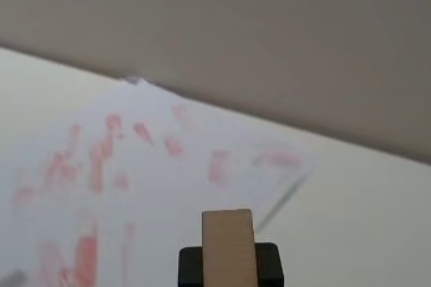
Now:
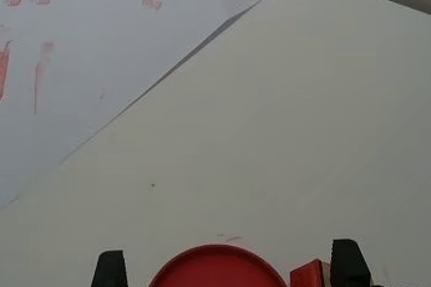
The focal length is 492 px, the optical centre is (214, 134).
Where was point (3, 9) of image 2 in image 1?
[87, 194]
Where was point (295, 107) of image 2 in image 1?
[361, 274]
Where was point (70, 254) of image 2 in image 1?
out of view
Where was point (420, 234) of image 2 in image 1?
out of view
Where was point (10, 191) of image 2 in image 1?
out of view
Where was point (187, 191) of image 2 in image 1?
out of view
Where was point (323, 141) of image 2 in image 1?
out of view
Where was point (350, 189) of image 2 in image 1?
out of view
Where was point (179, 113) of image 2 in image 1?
out of view
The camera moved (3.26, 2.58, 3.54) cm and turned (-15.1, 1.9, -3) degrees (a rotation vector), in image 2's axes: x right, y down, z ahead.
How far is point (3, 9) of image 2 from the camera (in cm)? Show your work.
In image 1: (87, 194)
Lens distortion: small
Without the rotation = (87, 194) rotated by (15.1, -1.9, 3) degrees = (69, 56)
Disparity in x = 69 - 3 = 66 px
Pixels from centre = 69 - 214 = -145 px
Depth = (focal length · move right - pixels from centre · move ahead) / disparity = (492 · 3.26 - (-145) · 3.54) / 66 = (1603.92 - (-513.3)) / 66 = 2117.22 / 66 = 32.1 cm
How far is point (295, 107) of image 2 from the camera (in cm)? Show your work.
In image 1: (361, 274)
Lens distortion: small
Without the rotation = (361, 274) rotated by (15.1, -1.9, 3) degrees = (334, 147)
Disparity in y = 147 - 107 = 40 px
Pixels from centre = 147 - 134 = 13 px
Depth = (focal length · move down - pixels from centre · move ahead) / disparity = (492 · 2.58 - 13 · 3.54) / 40 = (1269.36 - 46.02) / 40 = 1223.34 / 40 = 30.6 cm
